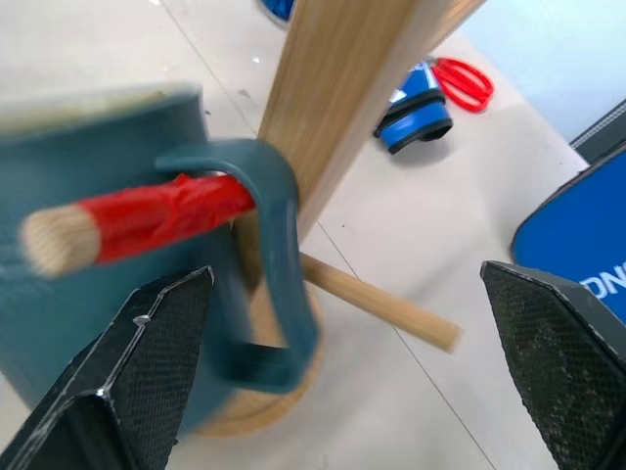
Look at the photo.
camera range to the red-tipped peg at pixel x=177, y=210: 0.073 metres.
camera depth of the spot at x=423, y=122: 0.336 metres.
